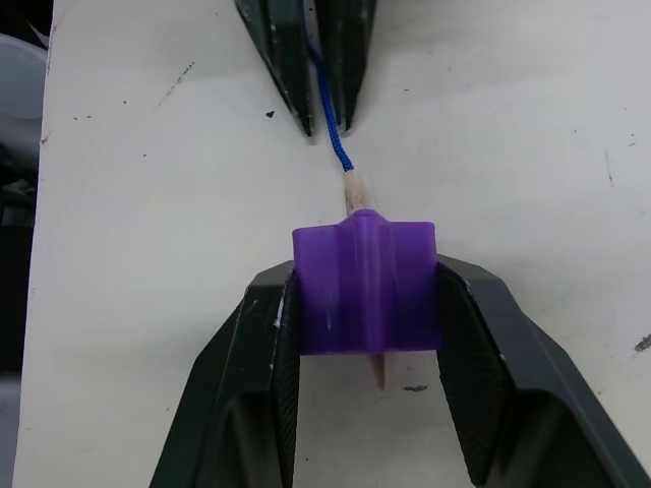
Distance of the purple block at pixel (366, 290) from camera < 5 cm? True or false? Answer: False
